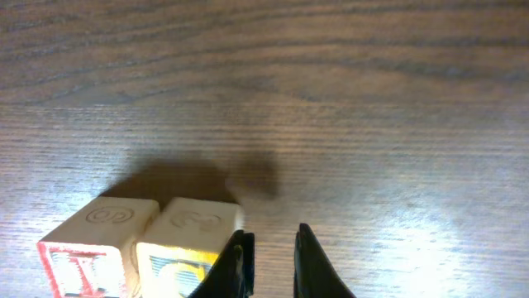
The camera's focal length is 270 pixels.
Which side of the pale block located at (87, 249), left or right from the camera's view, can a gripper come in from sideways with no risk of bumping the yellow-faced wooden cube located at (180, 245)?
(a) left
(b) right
(a) left
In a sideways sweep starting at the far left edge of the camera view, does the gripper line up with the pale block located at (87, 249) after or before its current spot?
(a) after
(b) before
(b) before
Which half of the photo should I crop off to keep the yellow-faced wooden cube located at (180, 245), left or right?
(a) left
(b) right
(b) right
